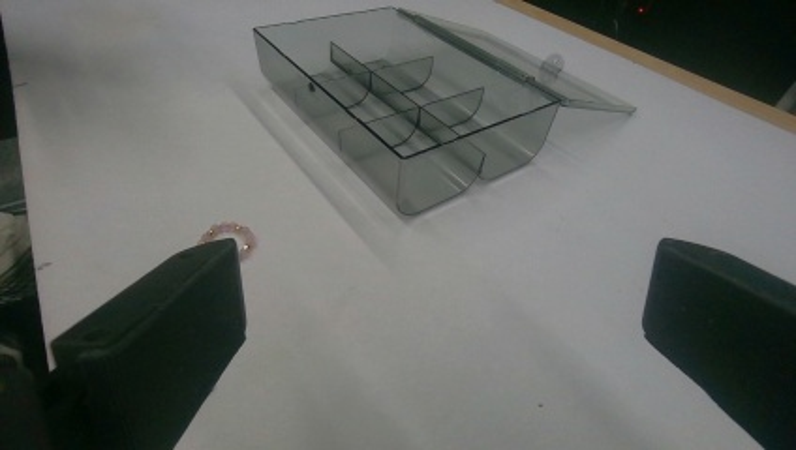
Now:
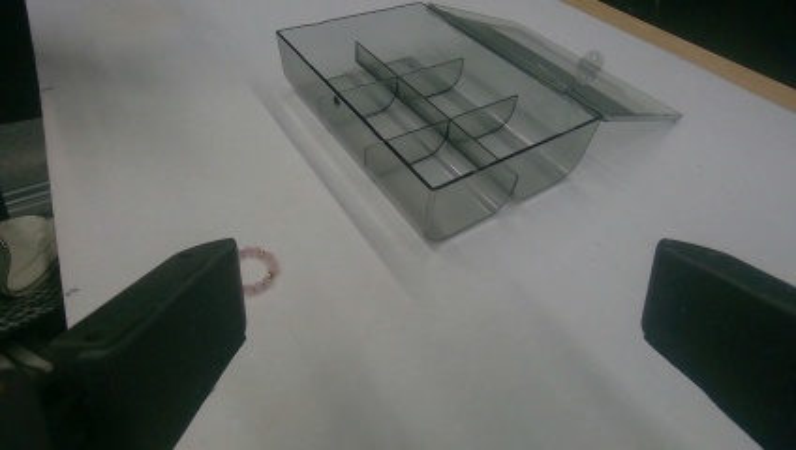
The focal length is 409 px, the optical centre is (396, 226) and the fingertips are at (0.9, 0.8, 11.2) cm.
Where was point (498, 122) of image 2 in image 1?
[467, 114]
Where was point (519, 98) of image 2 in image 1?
[485, 91]
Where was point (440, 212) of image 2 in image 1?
[411, 184]
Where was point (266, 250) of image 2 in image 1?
[243, 225]
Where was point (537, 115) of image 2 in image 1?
[503, 107]
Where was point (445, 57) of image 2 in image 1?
[416, 56]
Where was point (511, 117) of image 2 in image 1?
[479, 109]
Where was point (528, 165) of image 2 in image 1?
[493, 146]
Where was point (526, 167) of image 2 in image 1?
[491, 148]
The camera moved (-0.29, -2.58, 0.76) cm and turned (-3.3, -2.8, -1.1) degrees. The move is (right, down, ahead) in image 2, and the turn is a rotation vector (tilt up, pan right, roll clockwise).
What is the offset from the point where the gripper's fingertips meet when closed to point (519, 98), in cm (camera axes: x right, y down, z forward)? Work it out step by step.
In image 1: (485, 91)
Lens distortion: small
With the camera's turn undone = (485, 91) rotated by (3.3, 2.8, 1.1) degrees = (511, 64)
Disparity in y = 64 - 98 = -34 px
Pixels from centre = 64 - 226 = -162 px
Depth = (focal length × move down - pixels from centre × move ahead) / disparity = (409 × (-2.58) - (-162) × 0.76) / (-34) = (-1055.22 - (-123.12)) / (-34) = -932.1 / (-34) = 27.4 cm
Right of the camera = (x - centre x) × depth / focal length = (519 - 396) × 27.4 / 409 = 8.2 cm
Down from the camera = (y - centre y) × depth / focal length = (98 - 226) × 27.4 / 409 = -8.6 cm
From the fingertips = (right, down, depth) - fingertips = (8.2, -8.6, 27.4) - (0.9, 0.8, 11.2) = (7.3, -9.4, 16.2) cm
Would closing now pinch that exact spot? no
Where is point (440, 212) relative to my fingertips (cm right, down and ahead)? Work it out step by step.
In image 1: (411, 184)
Lens distortion: small
With the camera's turn undone = (411, 184) rotated by (3.3, 2.8, 1.1) degrees = (432, 160)
Disparity in y = 160 - 212 = -52 px
Pixels from centre = 160 - 226 = -66 px
Depth = (focal length × move down - pixels from centre × move ahead) / disparity = (409 × (-2.58) - (-66) × 0.76) / (-52) = (-1055.22 - (-50.16)) / (-52) = -1005.06 / (-52) = 19.3 cm
Right of the camera = (x - centre x) × depth / focal length = (440 - 396) × 19.3 / 409 = 2.1 cm
Down from the camera = (y - centre y) × depth / focal length = (212 - 226) × 19.3 / 409 = -0.7 cm
From the fingertips = (right, down, depth) - fingertips = (2.1, -0.7, 19.3) - (0.9, 0.8, 11.2) = (1.2, -1.5, 8.1) cm
Would closing now pinch that exact spot? no
